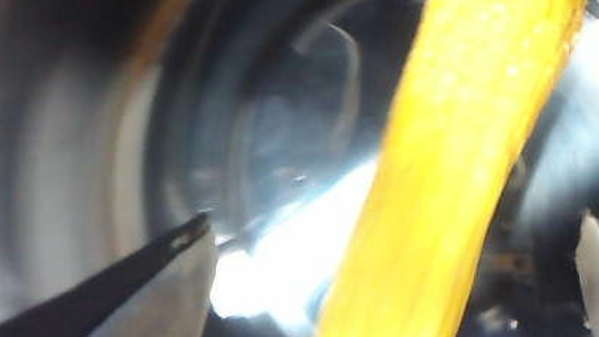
[INFO] lateral gap to the ungrasped corn seen at (452,179): 1.2 centimetres to the right.
[INFO] depth of the ungrasped corn seen at (452,179): 15.1 centimetres.
